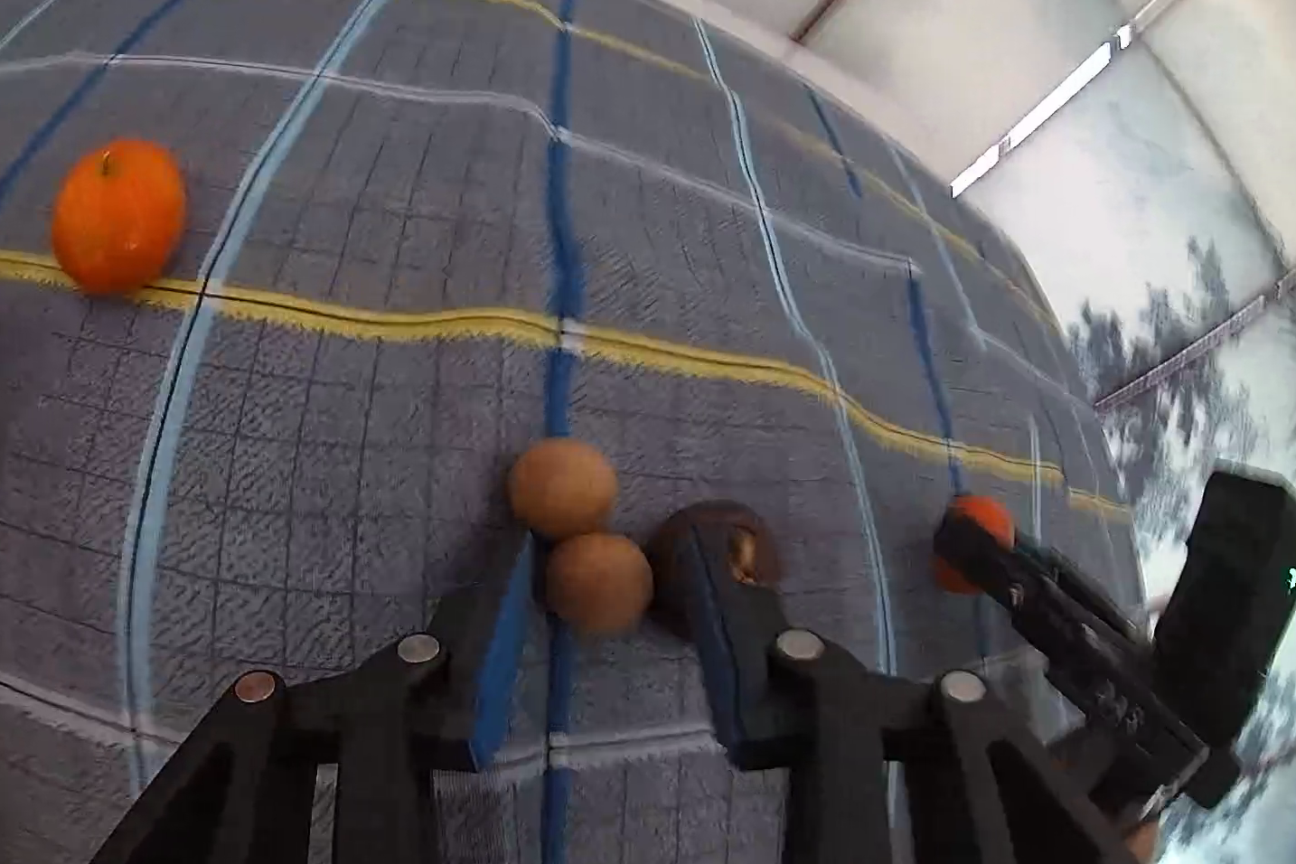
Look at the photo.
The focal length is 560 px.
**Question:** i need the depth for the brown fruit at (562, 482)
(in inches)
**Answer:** 4.7in

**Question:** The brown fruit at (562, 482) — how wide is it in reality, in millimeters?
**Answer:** 24mm

